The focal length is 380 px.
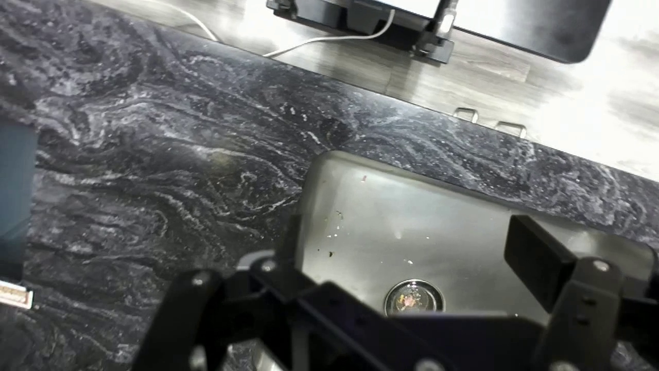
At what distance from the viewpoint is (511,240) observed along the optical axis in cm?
15.5

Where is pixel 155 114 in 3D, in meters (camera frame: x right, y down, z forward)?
(-0.224, -0.092, 0.481)

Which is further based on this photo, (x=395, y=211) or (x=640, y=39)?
(x=640, y=39)

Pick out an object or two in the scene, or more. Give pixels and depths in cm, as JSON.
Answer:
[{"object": "steel sink", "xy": [463, 205], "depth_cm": 65.6}]

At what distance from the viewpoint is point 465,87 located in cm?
125.6

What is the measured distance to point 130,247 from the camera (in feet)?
1.69

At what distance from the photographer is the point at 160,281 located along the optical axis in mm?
526

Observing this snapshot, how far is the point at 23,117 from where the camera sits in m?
0.48

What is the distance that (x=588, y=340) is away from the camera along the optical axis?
0.254ft

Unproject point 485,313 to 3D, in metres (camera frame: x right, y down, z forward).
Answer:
(0.288, 0.237, 0.710)

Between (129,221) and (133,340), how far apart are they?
0.18 m

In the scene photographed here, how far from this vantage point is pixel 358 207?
0.67m

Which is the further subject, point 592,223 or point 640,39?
point 640,39

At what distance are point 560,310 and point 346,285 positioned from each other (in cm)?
64.6

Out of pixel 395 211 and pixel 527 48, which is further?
pixel 395 211

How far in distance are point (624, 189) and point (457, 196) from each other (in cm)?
22.7

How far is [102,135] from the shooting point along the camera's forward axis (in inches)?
19.14

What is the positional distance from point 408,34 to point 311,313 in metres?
1.20
